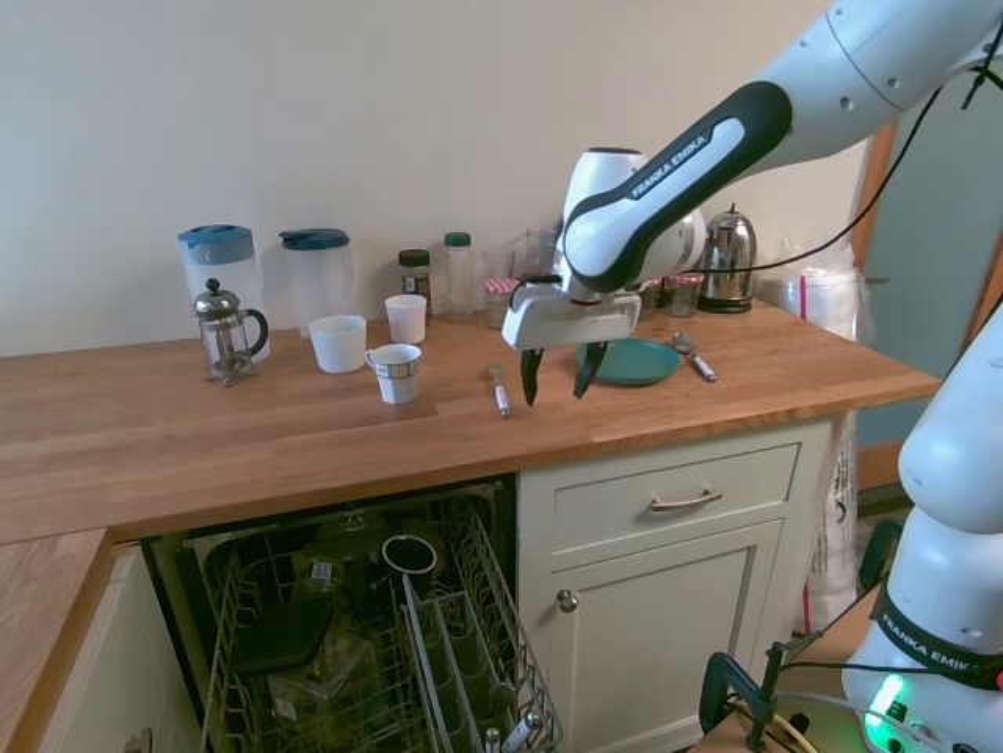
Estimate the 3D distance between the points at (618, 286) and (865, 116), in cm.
25.2
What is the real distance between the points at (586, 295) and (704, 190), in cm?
24.1
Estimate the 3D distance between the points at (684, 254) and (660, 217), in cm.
11.4
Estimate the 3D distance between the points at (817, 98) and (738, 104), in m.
0.06
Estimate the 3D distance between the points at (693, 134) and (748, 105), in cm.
4.9
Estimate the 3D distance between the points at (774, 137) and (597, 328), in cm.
36.6
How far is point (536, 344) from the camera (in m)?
0.81
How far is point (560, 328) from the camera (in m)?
0.82
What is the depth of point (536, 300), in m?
0.78
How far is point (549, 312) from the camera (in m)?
0.80
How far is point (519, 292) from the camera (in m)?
0.78
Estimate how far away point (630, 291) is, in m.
0.82
